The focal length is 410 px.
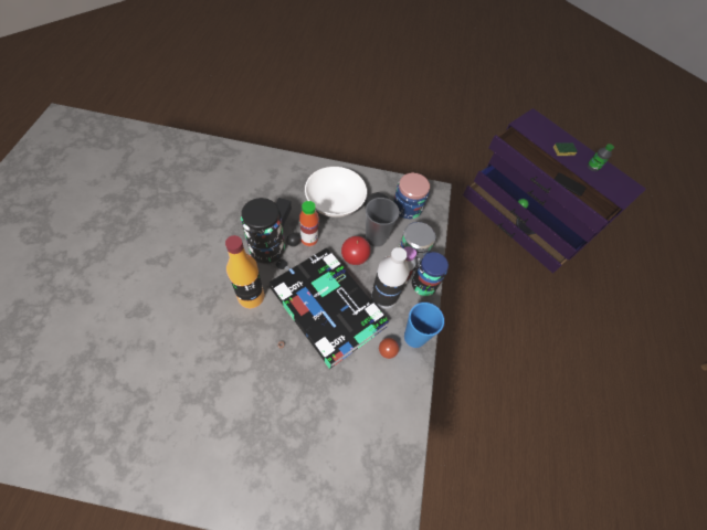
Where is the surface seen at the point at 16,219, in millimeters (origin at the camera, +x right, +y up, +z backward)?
(-818, 111, -984)

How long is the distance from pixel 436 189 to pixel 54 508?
171.4 cm

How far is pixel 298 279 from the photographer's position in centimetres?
93.0

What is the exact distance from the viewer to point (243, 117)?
2479 millimetres

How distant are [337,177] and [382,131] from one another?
5.087ft

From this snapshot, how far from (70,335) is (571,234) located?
7.112ft

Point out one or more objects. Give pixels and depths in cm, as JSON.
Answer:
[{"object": "bowl", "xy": [336, 191], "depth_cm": 110.1}, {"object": "jar", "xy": [411, 194], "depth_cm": 99.7}, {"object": "ball", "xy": [389, 348], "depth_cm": 85.6}, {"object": "book", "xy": [328, 306], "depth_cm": 90.3}]

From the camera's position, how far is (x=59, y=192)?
103.2cm

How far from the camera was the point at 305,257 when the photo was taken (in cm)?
99.7

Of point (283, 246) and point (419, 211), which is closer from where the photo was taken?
point (283, 246)

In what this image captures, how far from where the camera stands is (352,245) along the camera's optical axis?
37.37 inches

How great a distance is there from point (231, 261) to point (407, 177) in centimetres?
49.4

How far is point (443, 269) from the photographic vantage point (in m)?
0.885

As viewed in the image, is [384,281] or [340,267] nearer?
[384,281]

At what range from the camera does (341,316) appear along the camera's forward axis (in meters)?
0.894

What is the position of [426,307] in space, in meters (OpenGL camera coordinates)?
(0.154, -0.089, -0.850)

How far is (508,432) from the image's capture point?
169.7cm

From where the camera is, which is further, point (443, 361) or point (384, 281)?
point (443, 361)
